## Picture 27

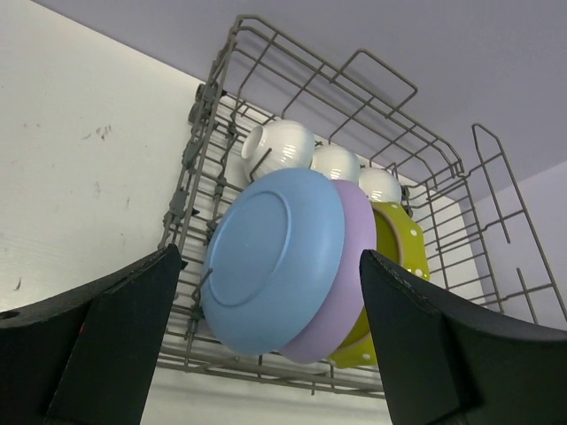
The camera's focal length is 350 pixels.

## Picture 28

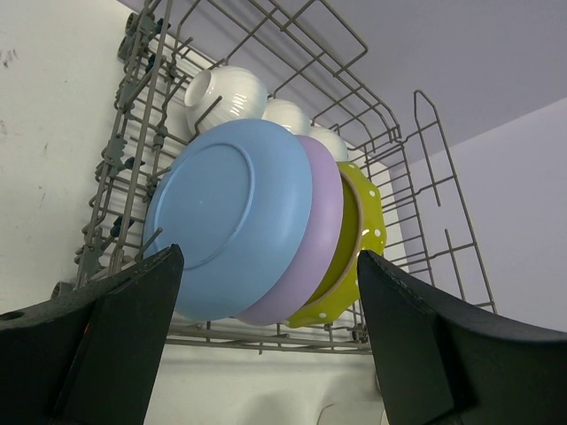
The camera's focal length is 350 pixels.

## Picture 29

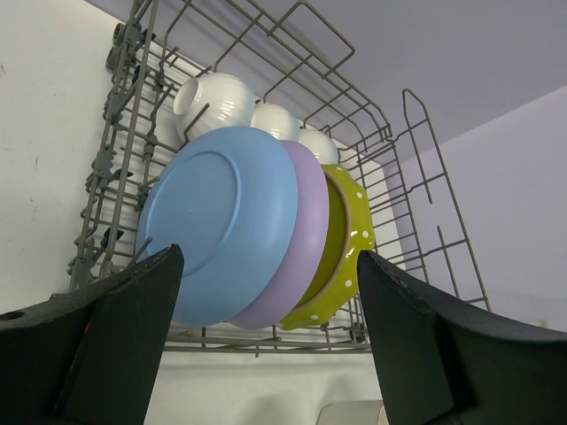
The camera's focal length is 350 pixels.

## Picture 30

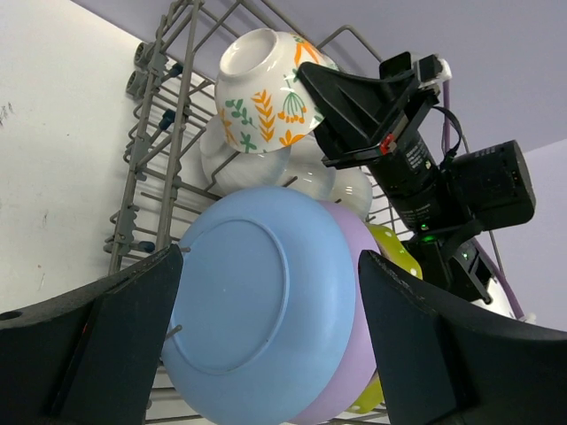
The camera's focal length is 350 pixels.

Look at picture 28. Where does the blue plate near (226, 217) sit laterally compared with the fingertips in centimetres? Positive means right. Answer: -4.0
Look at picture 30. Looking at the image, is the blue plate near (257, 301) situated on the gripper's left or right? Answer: left
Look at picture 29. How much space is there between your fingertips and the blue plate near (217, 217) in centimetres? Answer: 14.5
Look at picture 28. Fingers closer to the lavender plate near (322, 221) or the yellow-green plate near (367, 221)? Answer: lavender plate
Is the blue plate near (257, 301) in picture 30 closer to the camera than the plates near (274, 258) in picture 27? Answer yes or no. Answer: yes
